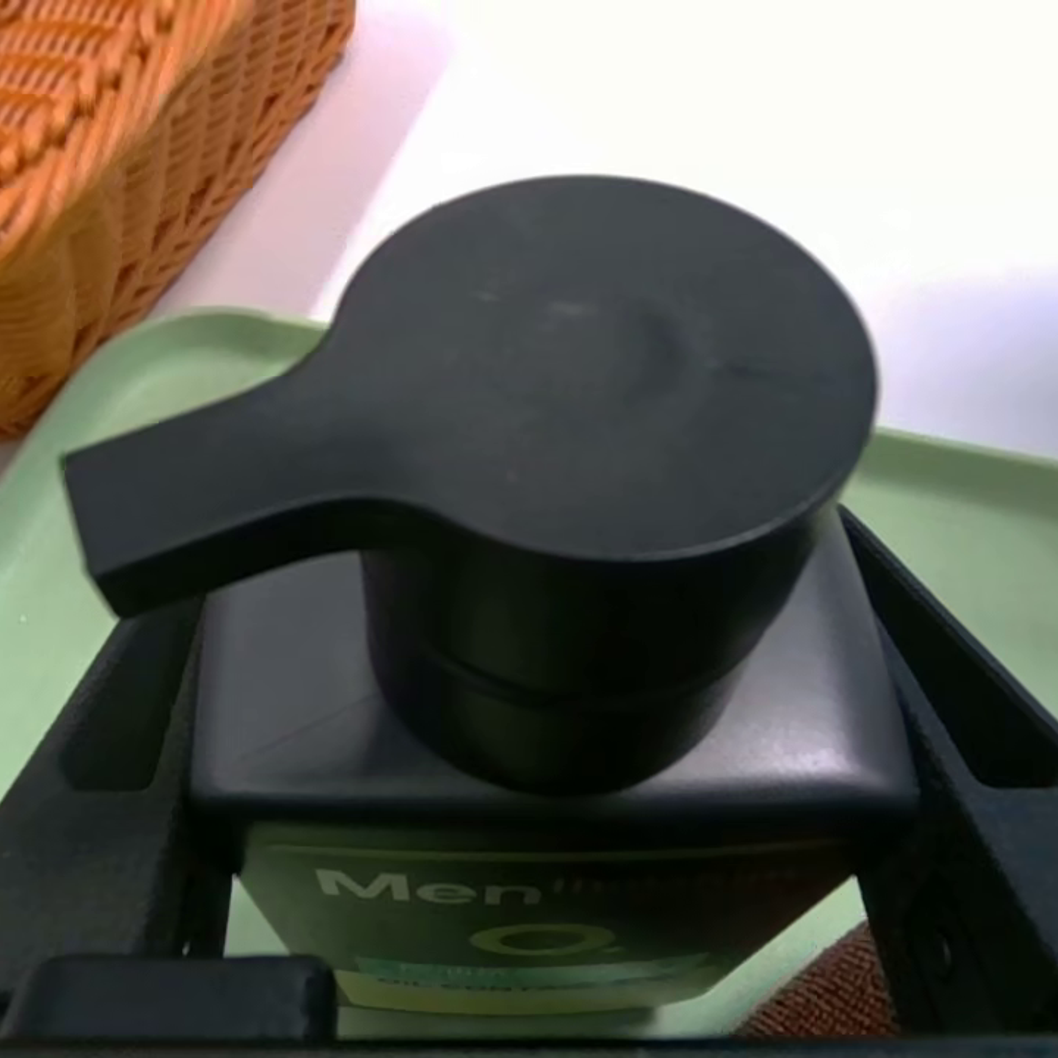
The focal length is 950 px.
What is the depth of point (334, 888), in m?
0.093
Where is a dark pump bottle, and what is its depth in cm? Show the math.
Position in the image: (554, 761)
Opposite edges: (213, 842), (875, 389)
Span in pixels = sqrt((875 - 213)^2 + (842 - 389)^2) = 802 px
Physical span ≈ 6.5 cm
Depth = focal length * physical span / span in pixels = 950 * 6.5 / 802 = 7.7 cm
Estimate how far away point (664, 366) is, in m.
0.065
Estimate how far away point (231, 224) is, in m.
0.300
